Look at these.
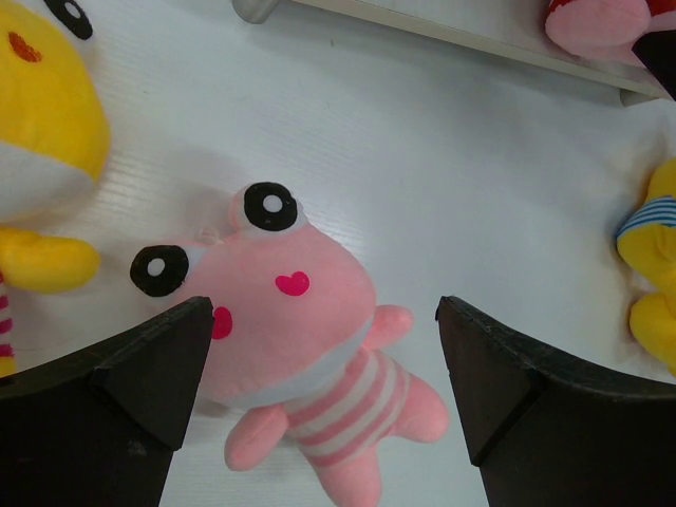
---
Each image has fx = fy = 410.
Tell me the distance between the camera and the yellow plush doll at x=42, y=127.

Maybe 15.6 cm.

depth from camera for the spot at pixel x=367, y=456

It's about 25.4 cm away.

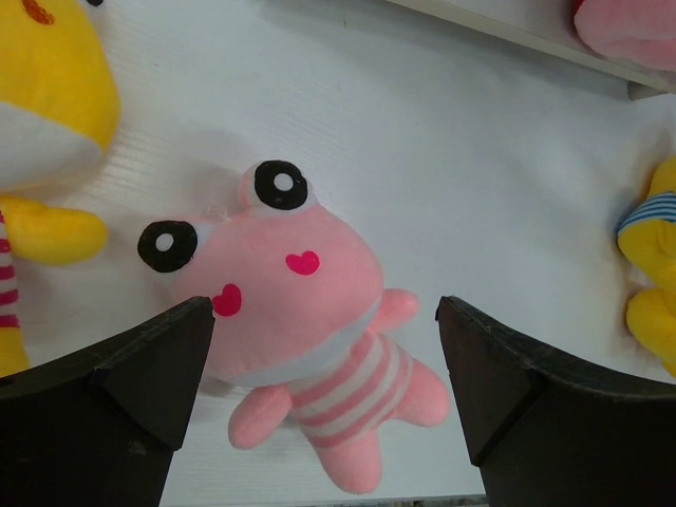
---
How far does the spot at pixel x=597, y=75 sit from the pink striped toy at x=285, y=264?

44.5 cm or so.

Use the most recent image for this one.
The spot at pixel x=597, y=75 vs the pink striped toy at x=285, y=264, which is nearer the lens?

That's the pink striped toy at x=285, y=264.

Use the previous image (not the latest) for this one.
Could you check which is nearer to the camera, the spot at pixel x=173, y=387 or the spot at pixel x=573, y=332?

The nearer one is the spot at pixel x=173, y=387.

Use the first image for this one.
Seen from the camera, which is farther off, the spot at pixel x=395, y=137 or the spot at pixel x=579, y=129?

The spot at pixel x=579, y=129 is farther.

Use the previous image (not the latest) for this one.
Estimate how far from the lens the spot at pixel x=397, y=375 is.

26.4 cm from the camera.

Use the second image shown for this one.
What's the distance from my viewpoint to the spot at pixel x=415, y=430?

That's 35.5 cm.

